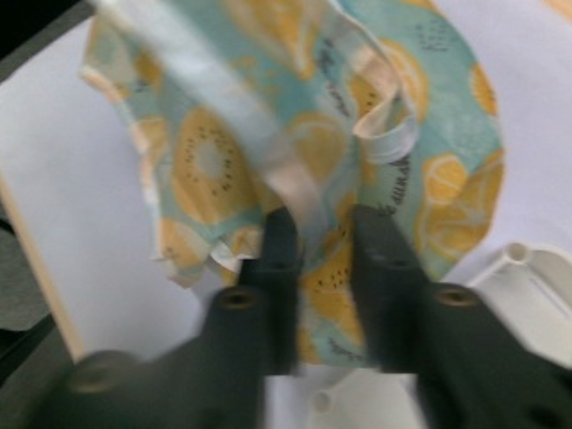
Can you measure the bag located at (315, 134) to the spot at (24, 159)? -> ~41.2 centimeters
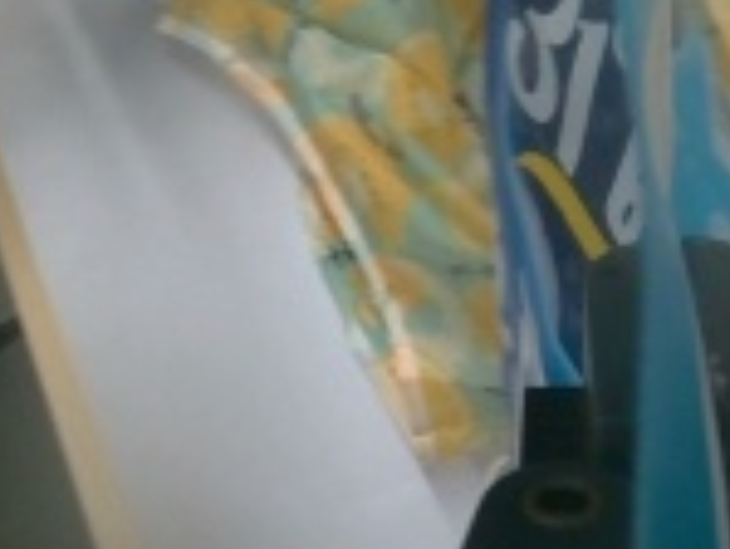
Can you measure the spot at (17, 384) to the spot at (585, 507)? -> ~59.0 centimeters
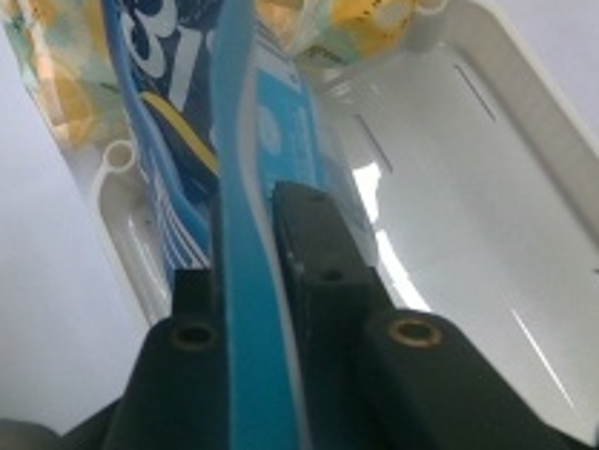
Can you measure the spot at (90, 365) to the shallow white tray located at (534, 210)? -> ~22.3 centimeters
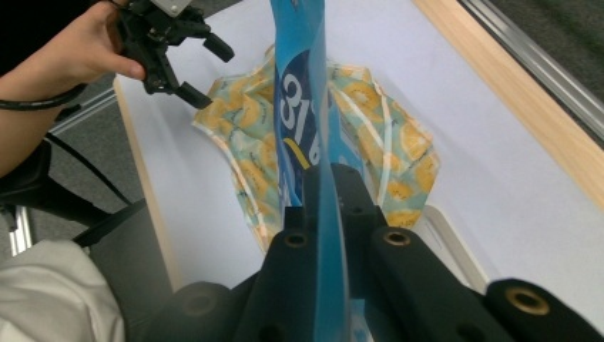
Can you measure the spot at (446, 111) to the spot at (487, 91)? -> ~6.5 centimeters
